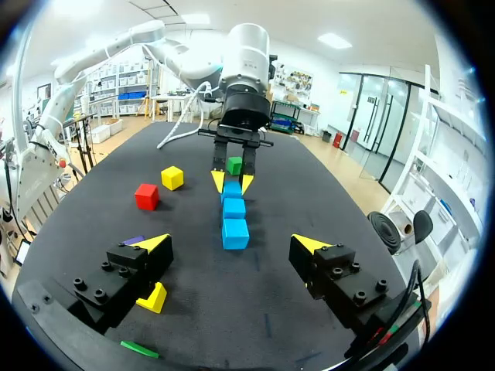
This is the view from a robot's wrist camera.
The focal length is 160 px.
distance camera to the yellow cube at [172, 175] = 27.4 cm
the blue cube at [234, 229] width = 3.2 cm
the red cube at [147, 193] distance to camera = 22.3 cm
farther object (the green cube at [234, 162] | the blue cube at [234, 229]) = the green cube
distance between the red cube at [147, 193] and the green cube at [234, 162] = 19.6 cm
